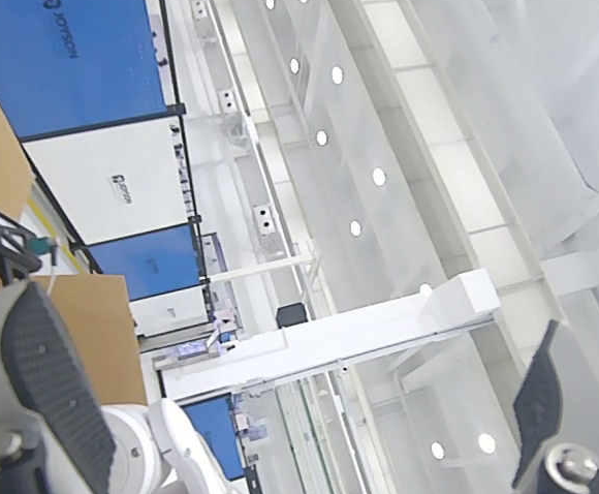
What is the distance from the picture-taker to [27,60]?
260.1cm

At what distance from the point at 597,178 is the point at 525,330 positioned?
1528 mm

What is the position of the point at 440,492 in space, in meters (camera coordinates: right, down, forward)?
(1.842, 3.184, 6.118)

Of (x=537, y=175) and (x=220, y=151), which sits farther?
(x=220, y=151)

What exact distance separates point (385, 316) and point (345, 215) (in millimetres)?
2052

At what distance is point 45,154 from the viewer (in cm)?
323.5

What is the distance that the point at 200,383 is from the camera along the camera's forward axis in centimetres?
609.3

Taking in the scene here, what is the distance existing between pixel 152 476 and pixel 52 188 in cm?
367.1

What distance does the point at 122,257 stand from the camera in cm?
457.1

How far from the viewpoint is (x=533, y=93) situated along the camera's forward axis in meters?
4.70

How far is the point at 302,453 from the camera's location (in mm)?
6908

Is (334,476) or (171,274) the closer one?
(171,274)

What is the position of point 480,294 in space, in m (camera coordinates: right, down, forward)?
(1.832, 0.474, 4.975)

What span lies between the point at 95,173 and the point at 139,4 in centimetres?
136.9

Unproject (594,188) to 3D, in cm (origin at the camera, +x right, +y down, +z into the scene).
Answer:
(260.0, -51.7, 440.0)

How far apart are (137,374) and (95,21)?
2.55 m

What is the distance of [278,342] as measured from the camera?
5.91 m

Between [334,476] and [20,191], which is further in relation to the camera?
[334,476]

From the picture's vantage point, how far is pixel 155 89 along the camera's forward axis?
9.944ft

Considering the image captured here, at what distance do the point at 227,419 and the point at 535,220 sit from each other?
15.188 feet

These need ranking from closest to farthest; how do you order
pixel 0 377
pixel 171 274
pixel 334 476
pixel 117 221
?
pixel 0 377
pixel 117 221
pixel 171 274
pixel 334 476

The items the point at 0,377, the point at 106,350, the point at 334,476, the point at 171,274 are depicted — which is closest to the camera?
the point at 0,377

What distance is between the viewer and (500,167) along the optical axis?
527.4 cm
